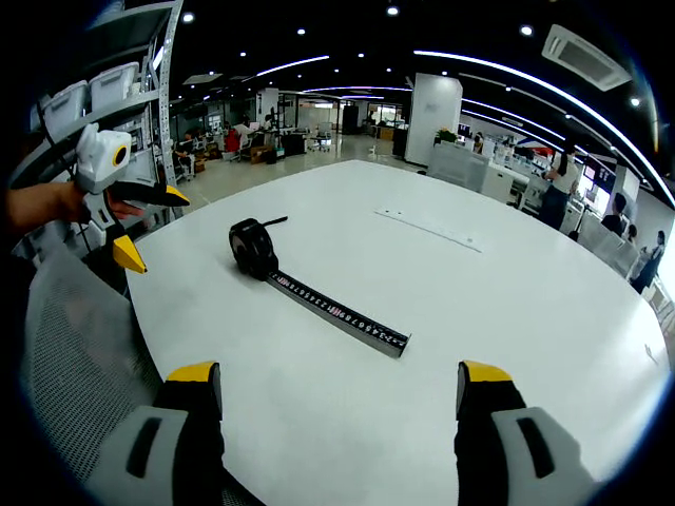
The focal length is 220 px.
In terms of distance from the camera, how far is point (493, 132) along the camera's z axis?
4.359 metres

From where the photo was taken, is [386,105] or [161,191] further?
[386,105]

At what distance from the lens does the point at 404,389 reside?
210 mm

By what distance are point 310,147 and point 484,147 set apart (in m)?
4.233

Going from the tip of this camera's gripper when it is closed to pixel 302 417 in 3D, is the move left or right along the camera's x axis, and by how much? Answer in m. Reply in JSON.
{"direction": "left", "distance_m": 0.043}

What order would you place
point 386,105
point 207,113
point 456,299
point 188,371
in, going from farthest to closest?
1. point 386,105
2. point 207,113
3. point 456,299
4. point 188,371

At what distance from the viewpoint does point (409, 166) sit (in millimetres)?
4684

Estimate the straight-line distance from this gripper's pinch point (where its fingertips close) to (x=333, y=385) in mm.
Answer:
115

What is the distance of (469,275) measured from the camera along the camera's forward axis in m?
0.378

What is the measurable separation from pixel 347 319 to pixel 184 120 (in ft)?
21.261

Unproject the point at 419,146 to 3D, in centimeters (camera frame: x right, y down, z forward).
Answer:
(188.6, -278.4, 470.0)

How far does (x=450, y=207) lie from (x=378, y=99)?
6.007 meters

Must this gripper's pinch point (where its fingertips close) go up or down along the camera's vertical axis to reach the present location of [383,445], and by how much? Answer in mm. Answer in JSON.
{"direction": "down", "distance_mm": 117}

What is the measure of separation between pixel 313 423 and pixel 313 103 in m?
6.480

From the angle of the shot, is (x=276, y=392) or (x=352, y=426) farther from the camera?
(x=276, y=392)

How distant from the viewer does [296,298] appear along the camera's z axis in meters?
0.310

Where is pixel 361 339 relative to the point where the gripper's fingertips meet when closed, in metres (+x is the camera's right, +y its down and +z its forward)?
(0.020, 0.037, 0.137)

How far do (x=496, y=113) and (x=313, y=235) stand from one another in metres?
6.880

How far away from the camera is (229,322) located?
27.0 cm

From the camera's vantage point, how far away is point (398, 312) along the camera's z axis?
30.3 centimetres

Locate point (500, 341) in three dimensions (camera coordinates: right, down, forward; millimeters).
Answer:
(236, 120, 255)

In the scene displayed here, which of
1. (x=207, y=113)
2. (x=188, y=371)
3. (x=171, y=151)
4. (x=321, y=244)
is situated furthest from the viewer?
(x=207, y=113)

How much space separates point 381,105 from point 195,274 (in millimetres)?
6406

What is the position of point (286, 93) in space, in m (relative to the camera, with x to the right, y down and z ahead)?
(-1.473, -4.447, 4.594)

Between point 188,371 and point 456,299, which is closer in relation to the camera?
point 188,371

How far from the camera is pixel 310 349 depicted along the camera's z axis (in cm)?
24.9

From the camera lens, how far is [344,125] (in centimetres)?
530.3
